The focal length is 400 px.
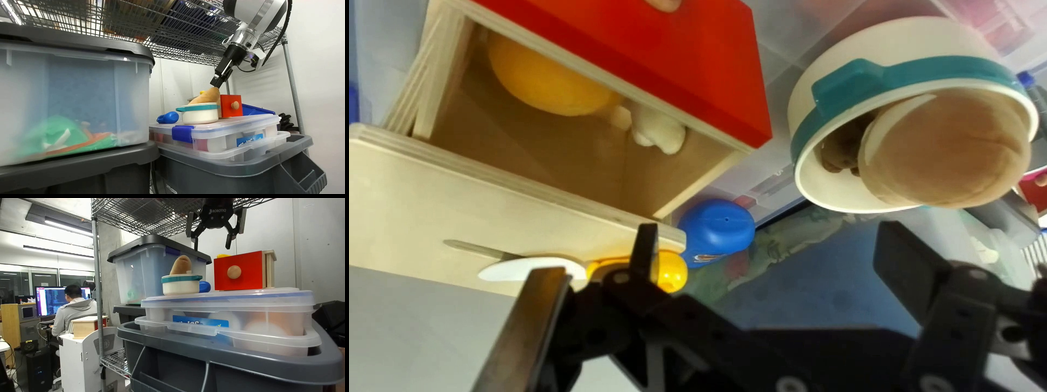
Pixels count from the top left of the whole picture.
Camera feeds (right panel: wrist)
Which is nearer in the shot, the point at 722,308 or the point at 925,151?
the point at 925,151

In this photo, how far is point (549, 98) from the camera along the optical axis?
16.9 cm

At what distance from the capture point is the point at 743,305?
54.2 cm

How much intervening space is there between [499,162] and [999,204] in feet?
1.941

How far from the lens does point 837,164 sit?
282 millimetres

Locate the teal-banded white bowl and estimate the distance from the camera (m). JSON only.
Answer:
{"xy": [894, 51], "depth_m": 0.202}

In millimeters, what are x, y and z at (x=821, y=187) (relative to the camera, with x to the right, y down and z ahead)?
(87, -6, 280)

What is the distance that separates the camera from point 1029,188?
0.738 metres

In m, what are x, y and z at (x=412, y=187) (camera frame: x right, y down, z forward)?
(-0.116, -0.003, 0.163)

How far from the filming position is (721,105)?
149mm

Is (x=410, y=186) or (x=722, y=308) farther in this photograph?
(x=722, y=308)

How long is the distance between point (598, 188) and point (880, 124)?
15.9 cm

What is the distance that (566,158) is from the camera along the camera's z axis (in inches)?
9.35

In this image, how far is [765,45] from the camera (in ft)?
0.783

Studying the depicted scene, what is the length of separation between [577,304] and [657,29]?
0.324 feet

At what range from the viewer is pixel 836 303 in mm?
443

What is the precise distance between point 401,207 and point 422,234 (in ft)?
0.088

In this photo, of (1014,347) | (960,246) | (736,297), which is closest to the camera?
(1014,347)
